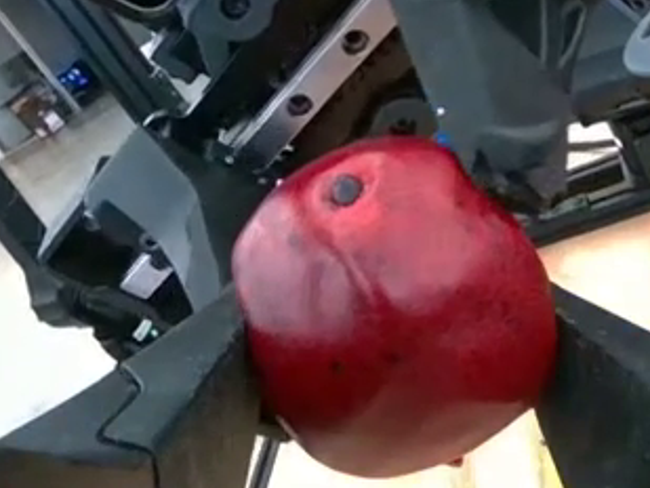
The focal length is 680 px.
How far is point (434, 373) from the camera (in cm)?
8.0
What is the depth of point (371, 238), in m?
0.082
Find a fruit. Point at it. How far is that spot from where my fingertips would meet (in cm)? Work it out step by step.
Where the fingertips would meet: pixel (387, 310), depth: about 10.9 cm
Fruit: pixel (392, 282), depth: about 8.0 cm
Ahead = object depth - fingertip depth = 8.0 - 10.9 = -2.9 cm
Right of the fingertips: about -0.2 cm
Down from the fingertips: about -0.8 cm
Distance = sqrt(ahead^2 + right^2 + down^2) = sqrt((-2.9)^2 + (-0.2)^2 + (-0.8)^2) = 3.0 cm
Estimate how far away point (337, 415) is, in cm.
8.2
